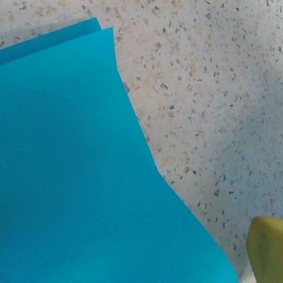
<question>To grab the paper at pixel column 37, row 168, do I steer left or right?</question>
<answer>Left.</answer>
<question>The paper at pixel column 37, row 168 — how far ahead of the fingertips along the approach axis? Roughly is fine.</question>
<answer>Approx. 0.02 metres.</answer>
